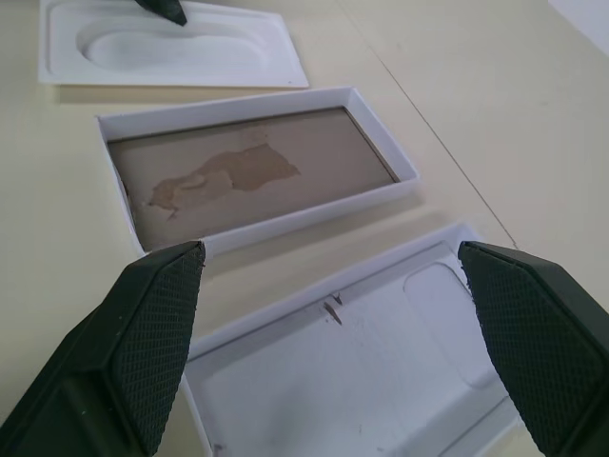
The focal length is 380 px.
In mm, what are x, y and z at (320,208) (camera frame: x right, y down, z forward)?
(12, -11, 219)

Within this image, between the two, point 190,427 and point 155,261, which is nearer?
point 155,261

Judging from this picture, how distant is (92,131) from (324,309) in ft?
0.56

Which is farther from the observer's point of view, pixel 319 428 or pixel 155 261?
pixel 319 428

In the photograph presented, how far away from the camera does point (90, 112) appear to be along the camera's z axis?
0.758 ft

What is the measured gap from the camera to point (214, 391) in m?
0.16

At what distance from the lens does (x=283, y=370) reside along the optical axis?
0.17 metres

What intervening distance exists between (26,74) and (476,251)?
10.98 inches

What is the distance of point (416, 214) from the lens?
247 mm

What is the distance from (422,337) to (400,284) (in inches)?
1.22

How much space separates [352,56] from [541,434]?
1.079 ft

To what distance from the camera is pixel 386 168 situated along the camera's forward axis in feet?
0.87

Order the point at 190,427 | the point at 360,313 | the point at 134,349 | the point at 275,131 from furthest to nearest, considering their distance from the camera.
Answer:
the point at 275,131 > the point at 360,313 > the point at 190,427 > the point at 134,349

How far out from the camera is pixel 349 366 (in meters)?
0.18

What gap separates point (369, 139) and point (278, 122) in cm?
6.9

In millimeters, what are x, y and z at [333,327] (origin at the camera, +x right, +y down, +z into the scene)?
(17, 50, 191)

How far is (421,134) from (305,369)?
0.21m

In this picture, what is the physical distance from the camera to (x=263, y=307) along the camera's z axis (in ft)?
0.61

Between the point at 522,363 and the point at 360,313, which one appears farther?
the point at 360,313

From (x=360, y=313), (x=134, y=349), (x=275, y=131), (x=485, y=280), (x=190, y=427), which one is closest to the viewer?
(x=134, y=349)

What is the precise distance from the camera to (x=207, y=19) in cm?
31.5

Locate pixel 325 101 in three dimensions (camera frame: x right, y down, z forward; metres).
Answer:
(0.020, -0.097, 0.287)

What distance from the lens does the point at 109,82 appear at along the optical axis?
0.25 m
